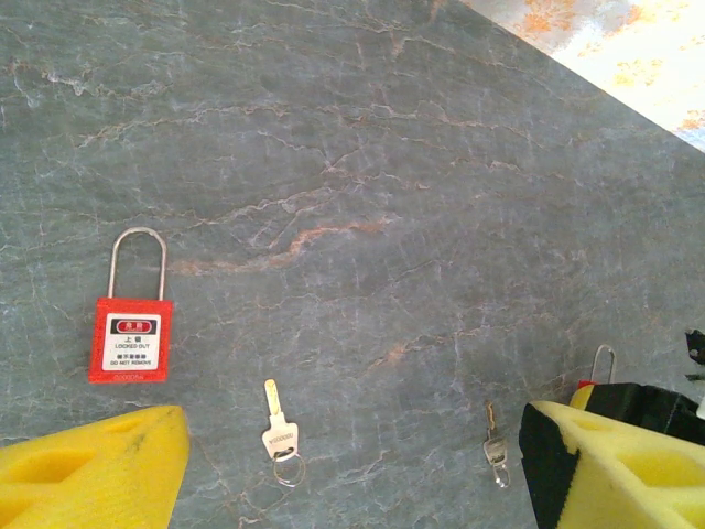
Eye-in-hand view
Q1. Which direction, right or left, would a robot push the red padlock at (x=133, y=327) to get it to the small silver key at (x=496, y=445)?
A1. Right.

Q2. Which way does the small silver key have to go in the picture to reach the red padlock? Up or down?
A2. Up.

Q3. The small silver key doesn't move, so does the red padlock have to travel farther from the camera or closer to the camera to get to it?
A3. Farther.

